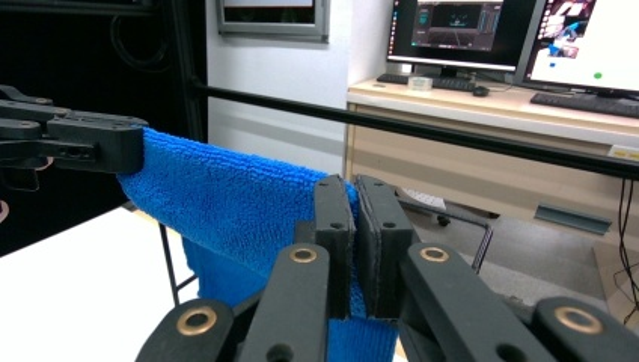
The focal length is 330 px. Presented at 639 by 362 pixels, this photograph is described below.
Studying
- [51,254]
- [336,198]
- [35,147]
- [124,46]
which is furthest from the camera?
[124,46]

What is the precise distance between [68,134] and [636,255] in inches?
60.38

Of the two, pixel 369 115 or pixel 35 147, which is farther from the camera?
pixel 369 115

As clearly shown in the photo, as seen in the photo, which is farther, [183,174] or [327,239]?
[183,174]

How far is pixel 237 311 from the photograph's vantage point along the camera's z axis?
63 millimetres

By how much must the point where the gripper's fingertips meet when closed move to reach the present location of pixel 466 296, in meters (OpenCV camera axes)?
(0.016, 0.013, -0.056)

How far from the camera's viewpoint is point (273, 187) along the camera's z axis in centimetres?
13.0

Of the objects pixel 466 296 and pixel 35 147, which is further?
pixel 35 147

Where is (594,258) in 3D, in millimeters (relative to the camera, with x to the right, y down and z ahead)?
(1328, 376, 1565)

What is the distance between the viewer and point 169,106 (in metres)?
1.623

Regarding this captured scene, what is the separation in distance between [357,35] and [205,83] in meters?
0.736

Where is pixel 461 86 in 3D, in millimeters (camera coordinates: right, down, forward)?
(622, -408, 1418)

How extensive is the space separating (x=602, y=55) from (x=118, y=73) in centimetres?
191.5

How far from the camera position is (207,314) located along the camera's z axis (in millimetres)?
57

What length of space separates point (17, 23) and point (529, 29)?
6.159ft

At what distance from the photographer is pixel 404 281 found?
73 millimetres

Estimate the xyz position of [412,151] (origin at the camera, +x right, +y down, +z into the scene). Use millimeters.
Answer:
(402, -125, 1411)

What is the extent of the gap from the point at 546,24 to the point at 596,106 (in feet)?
1.255

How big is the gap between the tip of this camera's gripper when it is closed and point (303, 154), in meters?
1.570

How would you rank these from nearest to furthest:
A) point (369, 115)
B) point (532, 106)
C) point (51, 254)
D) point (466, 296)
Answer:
1. point (466, 296)
2. point (51, 254)
3. point (369, 115)
4. point (532, 106)

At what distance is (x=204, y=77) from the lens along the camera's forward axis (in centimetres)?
152.0

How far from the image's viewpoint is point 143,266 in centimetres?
54.9

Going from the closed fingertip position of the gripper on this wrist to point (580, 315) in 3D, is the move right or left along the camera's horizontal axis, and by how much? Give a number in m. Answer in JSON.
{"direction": "right", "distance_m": 0.034}

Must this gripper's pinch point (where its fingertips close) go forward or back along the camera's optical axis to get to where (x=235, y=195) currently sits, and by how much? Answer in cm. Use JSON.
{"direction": "forward", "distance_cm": 4.0}

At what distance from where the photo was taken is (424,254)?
69 millimetres

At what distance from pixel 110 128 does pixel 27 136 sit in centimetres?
3.6

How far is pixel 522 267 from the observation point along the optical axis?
1.496m
